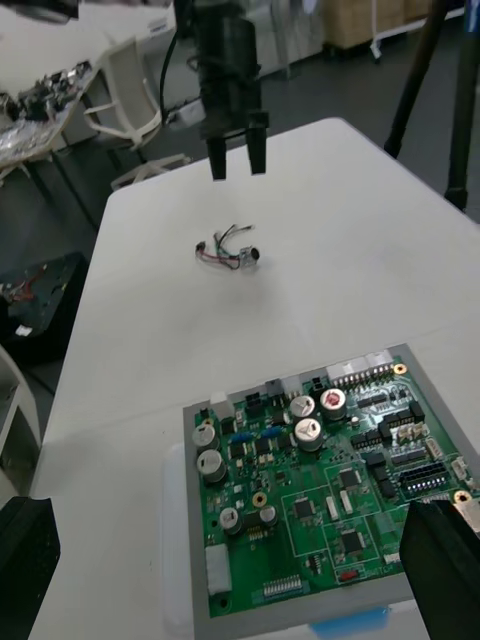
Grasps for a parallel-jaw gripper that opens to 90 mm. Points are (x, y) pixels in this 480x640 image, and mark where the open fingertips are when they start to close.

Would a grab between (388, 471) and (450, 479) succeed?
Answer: No

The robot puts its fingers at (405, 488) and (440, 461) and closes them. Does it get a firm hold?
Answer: No

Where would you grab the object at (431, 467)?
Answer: [[412, 453], [434, 497]]

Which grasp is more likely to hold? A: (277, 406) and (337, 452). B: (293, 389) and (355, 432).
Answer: A

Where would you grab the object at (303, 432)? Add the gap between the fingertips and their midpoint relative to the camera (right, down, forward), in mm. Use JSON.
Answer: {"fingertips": [[293, 380], [324, 481]], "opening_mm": 84, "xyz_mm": [53, 76, 284]}

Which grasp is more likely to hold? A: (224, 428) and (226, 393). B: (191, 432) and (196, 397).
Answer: A

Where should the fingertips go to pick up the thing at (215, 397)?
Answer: [[198, 410], [253, 410]]

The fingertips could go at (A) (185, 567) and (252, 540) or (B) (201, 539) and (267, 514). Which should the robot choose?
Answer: B

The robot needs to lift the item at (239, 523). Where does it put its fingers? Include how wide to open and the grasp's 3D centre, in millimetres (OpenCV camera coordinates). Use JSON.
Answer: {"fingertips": [[212, 544], [254, 500]], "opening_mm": 38, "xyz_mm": [0, 130, 252]}

